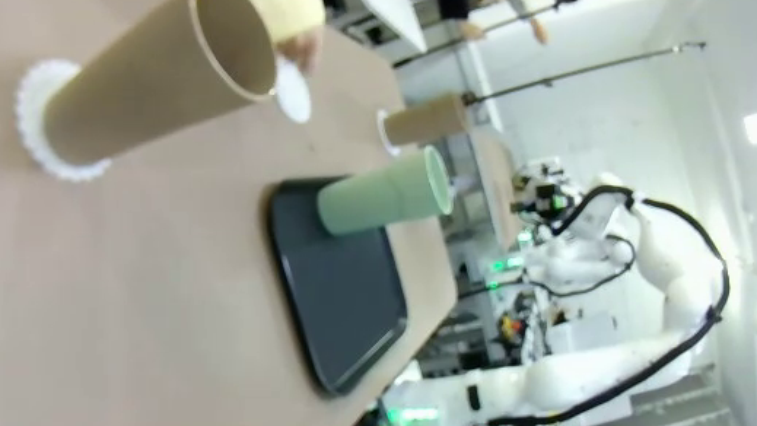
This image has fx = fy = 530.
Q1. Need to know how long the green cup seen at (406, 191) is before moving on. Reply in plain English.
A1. It's about 17.3 centimeters long.

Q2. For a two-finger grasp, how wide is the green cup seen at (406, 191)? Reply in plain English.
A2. 7.0 centimeters or so.

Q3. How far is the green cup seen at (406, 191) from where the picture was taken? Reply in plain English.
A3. 63.6 centimeters, roughly.

